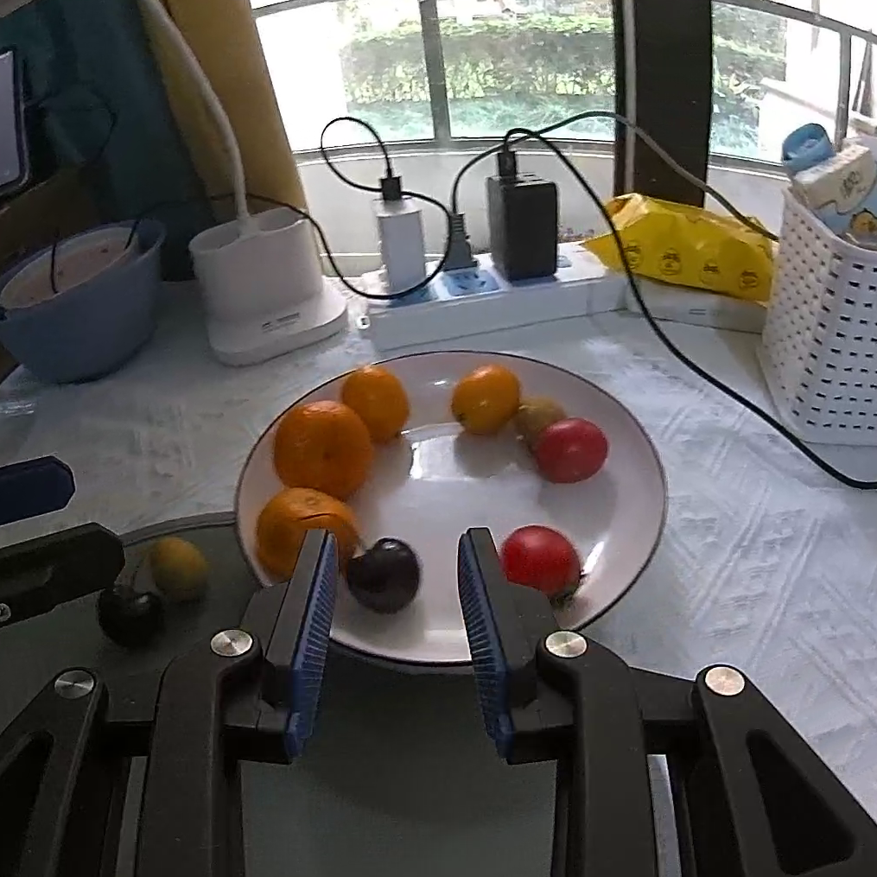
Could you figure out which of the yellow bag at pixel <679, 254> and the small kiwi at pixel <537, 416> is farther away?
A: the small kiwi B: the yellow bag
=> B
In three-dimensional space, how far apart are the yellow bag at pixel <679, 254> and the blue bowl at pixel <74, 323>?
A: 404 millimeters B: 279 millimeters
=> A
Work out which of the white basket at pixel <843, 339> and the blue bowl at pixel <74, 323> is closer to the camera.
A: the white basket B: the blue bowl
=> A
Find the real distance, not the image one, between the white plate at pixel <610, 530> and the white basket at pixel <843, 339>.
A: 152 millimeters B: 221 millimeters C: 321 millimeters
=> A
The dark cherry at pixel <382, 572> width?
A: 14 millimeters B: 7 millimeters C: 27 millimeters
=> C
